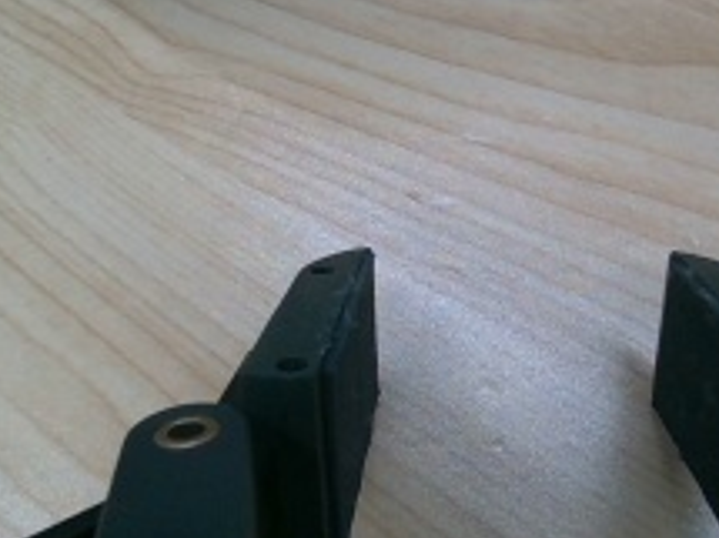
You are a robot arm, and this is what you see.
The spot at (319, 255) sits 0.124 m from the camera.
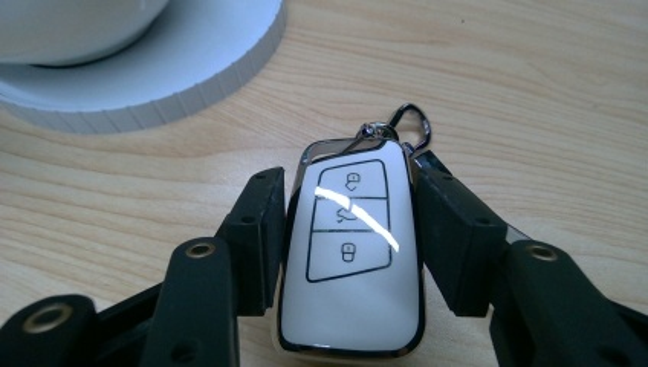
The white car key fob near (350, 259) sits 0.077 m from the camera.
